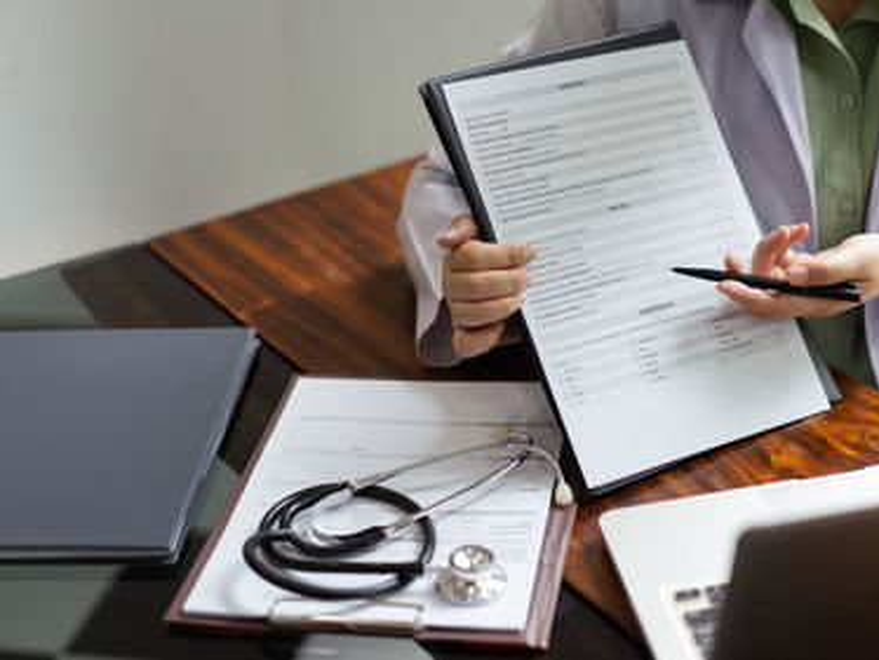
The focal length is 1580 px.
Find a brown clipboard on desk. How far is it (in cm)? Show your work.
Position in the image: (358, 625)
Opposite edges: (193, 569), (555, 597)
Apparent span = √((555 − 193)² + (597 − 569)²) = 363 px
Physical span ≈ 22.4 cm
Depth = focal length × physical span / apparent span = 1580 × 22.4 / 363 = 97.5 cm
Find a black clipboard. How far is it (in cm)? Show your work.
Position in the image: (485, 224)
Opposite edges: (504, 64), (663, 468)
Apparent span = √((663 − 504)² + (468 − 64)²) = 434 px
Physical span ≈ 29.4 cm
Depth = focal length × physical span / apparent span = 1580 × 29.4 / 434 = 107.0 cm
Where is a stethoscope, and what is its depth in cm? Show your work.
Position in the image: (332, 550)
Opposite edges: (245, 560), (572, 499)
Apparent span = √((572 − 245)² + (560 − 499)²) = 333 px
Physical span ≈ 20.5 cm
Depth = focal length × physical span / apparent span = 1580 × 20.5 / 333 = 97.3 cm
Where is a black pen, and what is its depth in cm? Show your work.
Position in the image: (776, 285)
Opposite edges: (673, 271), (859, 297)
Apparent span = √((859 − 673)² + (297 − 271)²) = 188 px
Physical span ≈ 13.3 cm
Depth = focal length × physical span / apparent span = 1580 × 13.3 / 188 = 111.8 cm
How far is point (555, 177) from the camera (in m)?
1.098
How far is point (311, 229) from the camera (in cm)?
135.5
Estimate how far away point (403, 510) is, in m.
1.019
